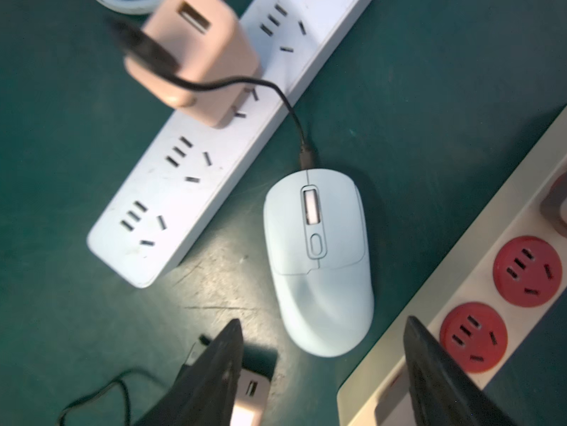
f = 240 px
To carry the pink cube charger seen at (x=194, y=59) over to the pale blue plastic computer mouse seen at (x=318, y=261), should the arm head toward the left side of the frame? no
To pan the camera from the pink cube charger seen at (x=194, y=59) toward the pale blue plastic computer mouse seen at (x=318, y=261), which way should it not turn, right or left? left
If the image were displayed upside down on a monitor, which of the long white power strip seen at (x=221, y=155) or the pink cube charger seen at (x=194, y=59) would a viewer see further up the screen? the long white power strip
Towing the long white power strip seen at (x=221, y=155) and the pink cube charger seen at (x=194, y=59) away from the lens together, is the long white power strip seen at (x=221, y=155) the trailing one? no
